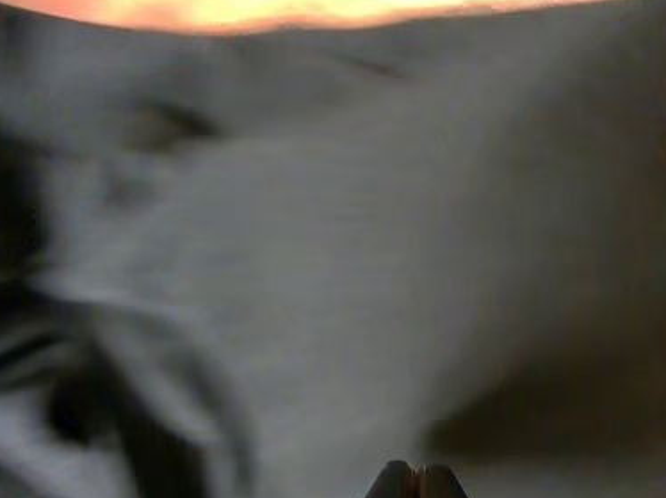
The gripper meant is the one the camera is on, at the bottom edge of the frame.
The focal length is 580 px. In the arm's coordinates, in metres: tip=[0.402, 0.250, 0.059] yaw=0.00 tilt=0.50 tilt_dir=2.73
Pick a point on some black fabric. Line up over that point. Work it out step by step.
Black fabric: at (255, 264)
Spot straight below the gripper: (522, 370)
Error right in the image ≈ -0.093 m
Error up in the image ≈ 0.017 m
Image right, in the arm's axes = (cos(yaw), sin(yaw)) = (cos(0.00), sin(0.00)) = (1.000, 0.000)
Image up, in the arm's axes = (-sin(yaw), cos(yaw)) = (0.000, 1.000)
Move = error right * image right + error up * image up = -0.093 * (1.000, 0.000) + 0.017 * (0.000, 1.000) = (-0.093, 0.017) m
New position = tip + move = (0.402, 0.250) + (-0.093, 0.017) = (0.309, 0.267) m
Distance to move = sqrt((-0.093)^2 + 0.017^2) = 0.095 m
Lined up to begin with (within 0.02 m)? 0.095 >= 0.02, so no
